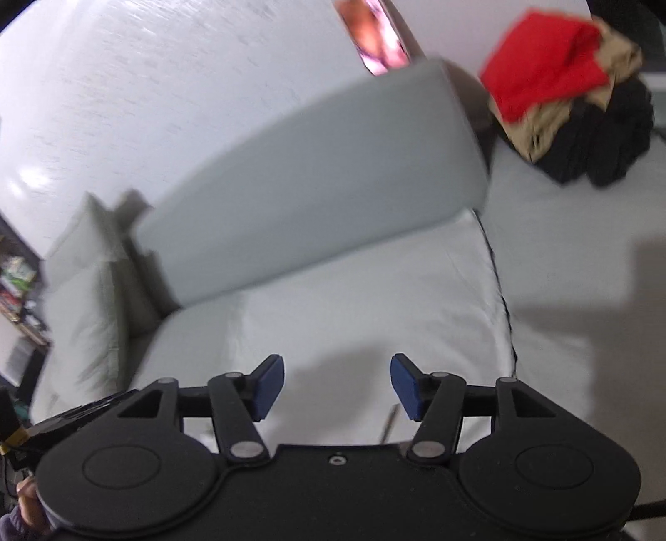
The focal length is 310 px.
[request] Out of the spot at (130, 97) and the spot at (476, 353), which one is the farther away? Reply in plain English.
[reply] The spot at (130, 97) is the more distant one.
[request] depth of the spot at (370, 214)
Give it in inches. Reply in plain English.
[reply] Maybe 17.8 inches.
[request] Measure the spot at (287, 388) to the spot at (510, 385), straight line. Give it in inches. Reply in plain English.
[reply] ~13.1 inches
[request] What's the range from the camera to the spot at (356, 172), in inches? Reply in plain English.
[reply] 16.8 inches, roughly.
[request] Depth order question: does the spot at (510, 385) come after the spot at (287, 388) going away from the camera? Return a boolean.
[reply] false
